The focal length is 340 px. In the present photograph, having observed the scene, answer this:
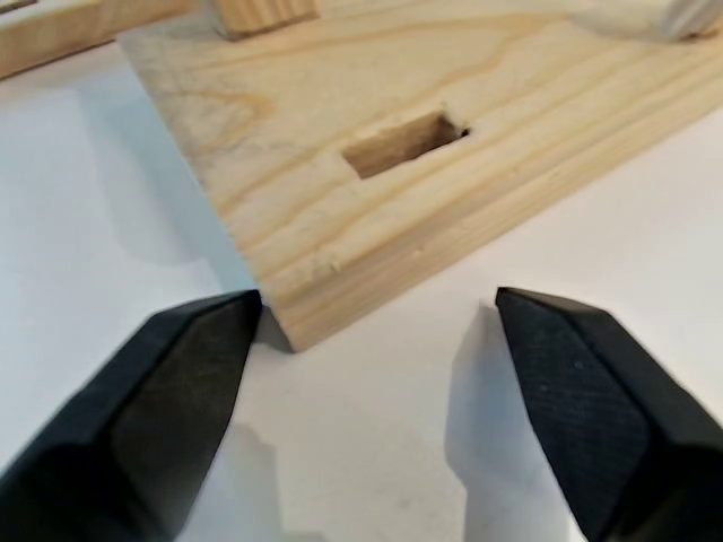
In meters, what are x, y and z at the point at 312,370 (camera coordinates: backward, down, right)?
(-0.088, 0.021, -0.014)

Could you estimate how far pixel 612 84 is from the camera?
0.348 feet

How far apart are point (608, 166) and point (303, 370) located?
0.399 feet

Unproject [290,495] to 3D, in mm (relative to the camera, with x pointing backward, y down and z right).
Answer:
(-72, 44, -16)

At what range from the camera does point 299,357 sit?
9.0cm

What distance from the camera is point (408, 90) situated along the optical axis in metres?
0.102

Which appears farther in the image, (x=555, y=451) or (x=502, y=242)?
(x=502, y=242)

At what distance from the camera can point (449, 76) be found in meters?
0.106

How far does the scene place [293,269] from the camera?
0.072m

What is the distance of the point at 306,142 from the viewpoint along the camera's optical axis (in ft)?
0.294

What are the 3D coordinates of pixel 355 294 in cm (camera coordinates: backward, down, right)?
(-8.4, 0.2, -0.3)

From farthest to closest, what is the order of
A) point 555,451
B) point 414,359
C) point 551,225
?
1. point 551,225
2. point 414,359
3. point 555,451

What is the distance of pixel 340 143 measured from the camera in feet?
0.292

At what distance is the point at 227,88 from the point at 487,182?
0.267 feet

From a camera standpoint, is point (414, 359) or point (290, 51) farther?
point (290, 51)

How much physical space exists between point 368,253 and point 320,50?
0.276 ft

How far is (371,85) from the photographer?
0.338 ft

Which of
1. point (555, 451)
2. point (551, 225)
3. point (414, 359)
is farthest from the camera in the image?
point (551, 225)

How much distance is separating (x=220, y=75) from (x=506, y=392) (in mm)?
124

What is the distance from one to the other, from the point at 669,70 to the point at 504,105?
6.7 cm

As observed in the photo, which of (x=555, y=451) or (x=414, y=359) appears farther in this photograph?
(x=414, y=359)

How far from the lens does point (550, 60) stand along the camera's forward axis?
0.112 metres
